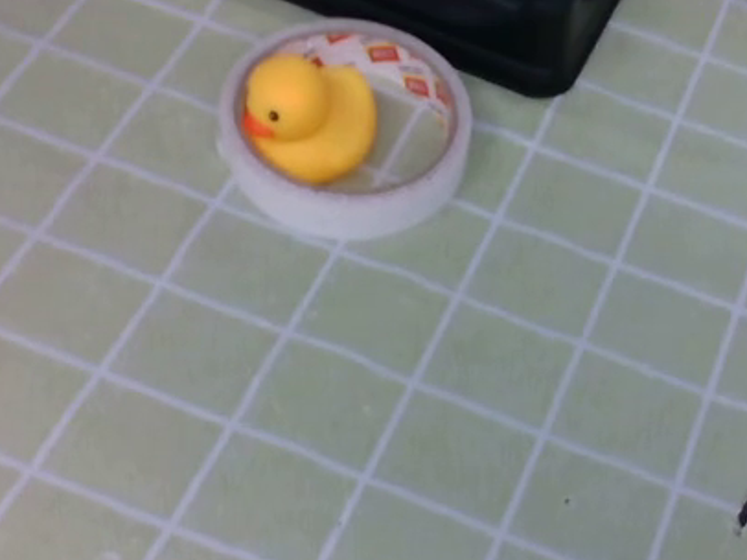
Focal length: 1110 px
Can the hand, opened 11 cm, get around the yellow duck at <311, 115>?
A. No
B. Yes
B
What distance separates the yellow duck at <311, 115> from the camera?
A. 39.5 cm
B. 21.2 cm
A
